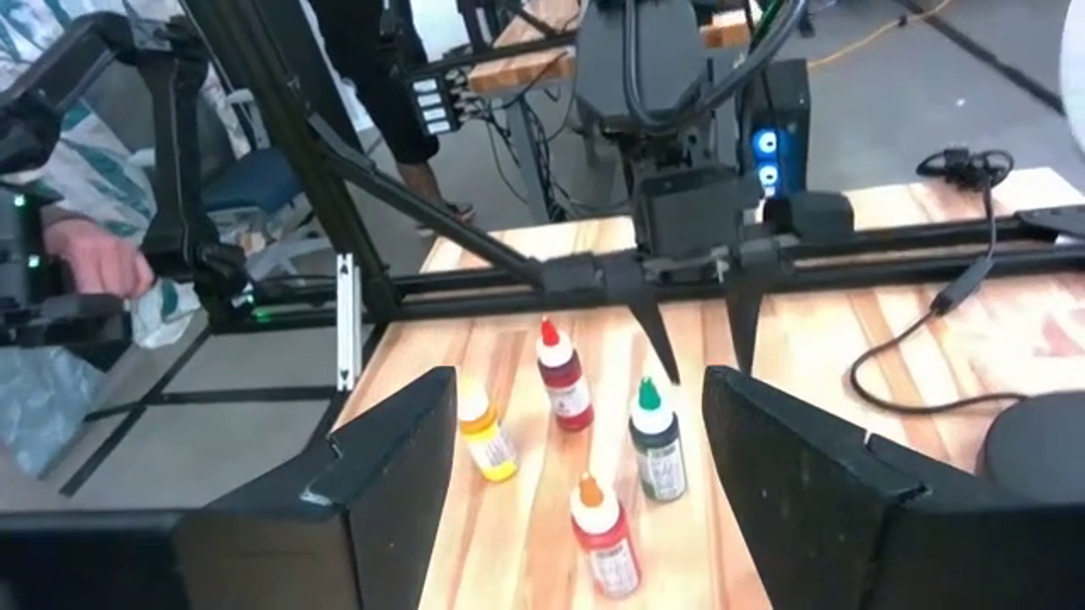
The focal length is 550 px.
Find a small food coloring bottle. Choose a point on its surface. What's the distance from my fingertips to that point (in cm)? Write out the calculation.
Where the fingertips would meet: at (593, 395), depth ~ 10.9 cm
Small food coloring bottle: at (600, 524), depth ~ 32.5 cm
Ahead = object depth - fingertip depth = 32.5 - 10.9 = 21.6 cm
Right of the fingertips ~ 2.6 cm
Down from the fingertips ~ 11.3 cm
Straight-line distance = sqrt(ahead**2 + right**2 + down**2) = sqrt(21.6**2 + 2.6**2 + 11.3**2) = 24.5 cm
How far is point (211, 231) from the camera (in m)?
0.709
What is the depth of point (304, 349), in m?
2.176
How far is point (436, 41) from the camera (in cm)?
175.6
